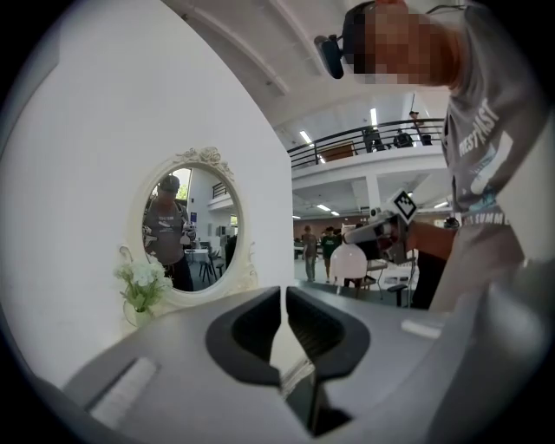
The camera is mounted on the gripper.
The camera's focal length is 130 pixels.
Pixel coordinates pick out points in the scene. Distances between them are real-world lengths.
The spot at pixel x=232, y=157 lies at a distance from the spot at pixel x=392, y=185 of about 388 cm.
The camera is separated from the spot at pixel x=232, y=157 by 68 cm.
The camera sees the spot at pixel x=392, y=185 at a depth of 274 cm.
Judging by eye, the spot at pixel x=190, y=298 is 45 cm from the camera.
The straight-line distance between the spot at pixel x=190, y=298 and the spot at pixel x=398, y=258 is 73 cm.
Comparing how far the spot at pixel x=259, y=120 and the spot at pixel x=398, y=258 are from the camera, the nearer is the spot at pixel x=398, y=258.
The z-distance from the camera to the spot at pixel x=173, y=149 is 43 cm.
